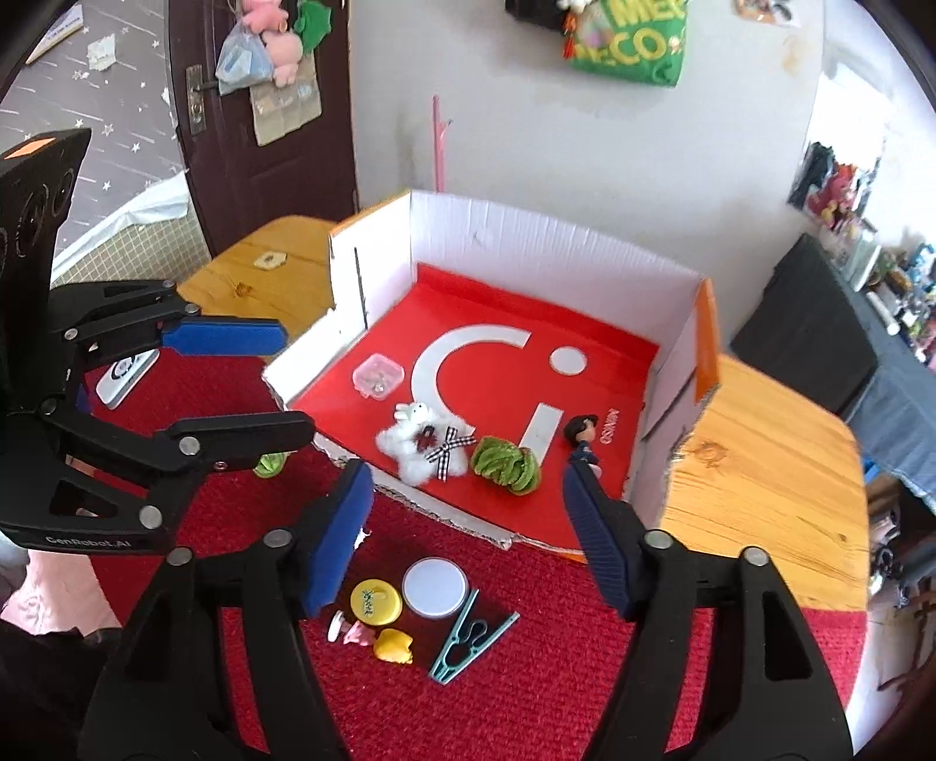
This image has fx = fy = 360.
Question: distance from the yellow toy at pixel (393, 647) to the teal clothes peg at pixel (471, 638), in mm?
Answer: 43

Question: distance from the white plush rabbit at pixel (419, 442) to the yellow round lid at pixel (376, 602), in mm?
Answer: 110

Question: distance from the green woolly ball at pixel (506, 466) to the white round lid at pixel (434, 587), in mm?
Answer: 86

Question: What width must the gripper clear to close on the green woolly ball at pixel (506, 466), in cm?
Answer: 2.7

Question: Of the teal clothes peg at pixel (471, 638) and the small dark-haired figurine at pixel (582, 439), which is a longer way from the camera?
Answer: small dark-haired figurine

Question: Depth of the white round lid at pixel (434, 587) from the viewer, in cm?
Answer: 18.2

